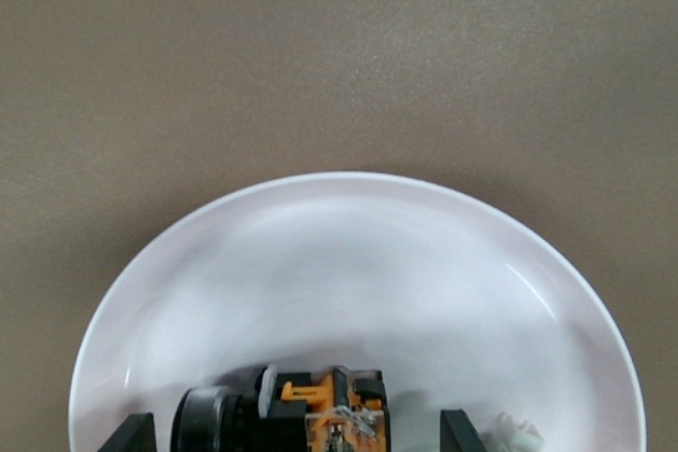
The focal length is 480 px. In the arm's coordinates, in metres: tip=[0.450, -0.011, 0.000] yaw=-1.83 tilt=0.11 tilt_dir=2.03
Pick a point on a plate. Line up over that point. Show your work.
Plate: pixel (399, 277)
Spot straight below the gripper: (297, 420)
Gap right in the picture ~ 0.034 m
Gap up in the picture ~ 0.049 m
Picture right, in the arm's axes = (cos(yaw), sin(yaw)) = (cos(-1.83), sin(-1.83)) = (-0.256, -0.967)
Picture up, in the arm's axes = (-sin(yaw), cos(yaw)) = (0.967, -0.256)
Move = gap right * picture right + gap up * picture up = 0.034 * (-0.256, -0.967) + 0.049 * (0.967, -0.256) = (0.039, -0.045) m
Target = tip + move = (0.450, -0.011) + (0.039, -0.045) = (0.489, -0.056) m
Distance to move = sqrt(0.039**2 + (-0.045)**2) = 0.060 m
Lined up before the move (within 0.02 m)? 0.060 >= 0.02, so no
